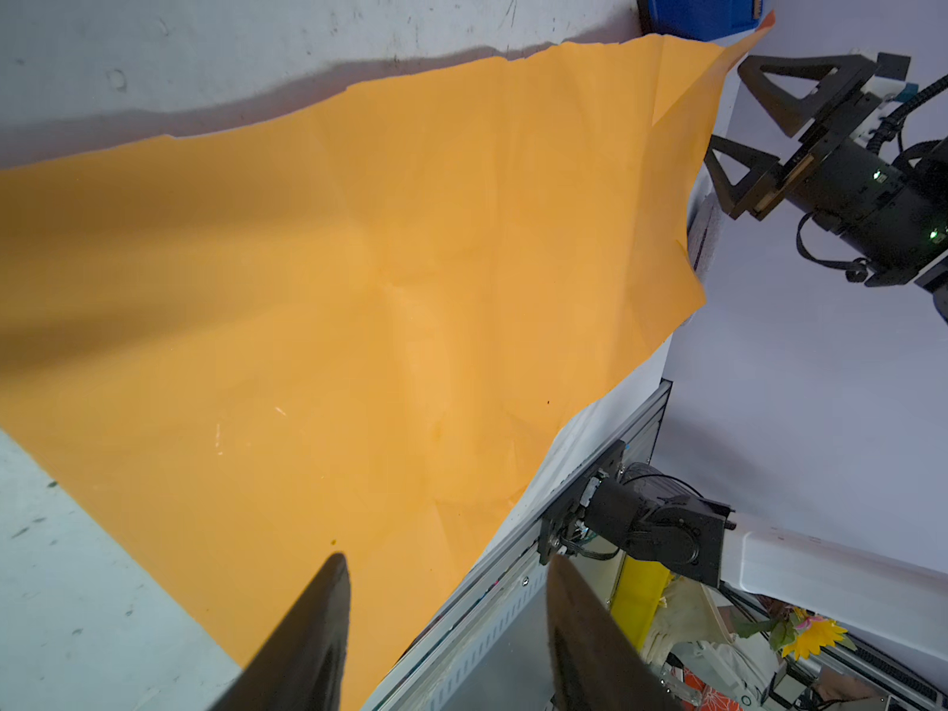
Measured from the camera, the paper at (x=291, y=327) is one hundred fifty millimetres away.
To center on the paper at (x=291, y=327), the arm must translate left.
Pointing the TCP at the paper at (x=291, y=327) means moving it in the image up.
